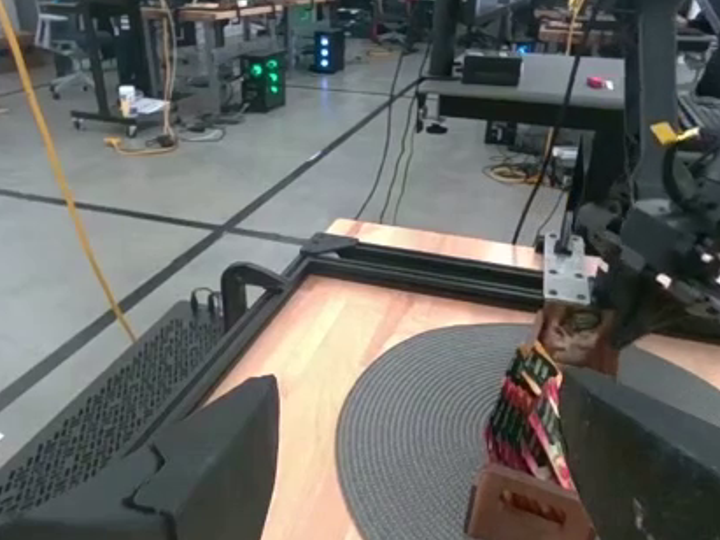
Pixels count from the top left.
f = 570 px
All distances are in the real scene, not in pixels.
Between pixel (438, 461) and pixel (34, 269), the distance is 2459mm.
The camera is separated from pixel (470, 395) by 505mm.
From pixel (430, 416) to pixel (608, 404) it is 411mm.
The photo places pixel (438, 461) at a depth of 435mm.
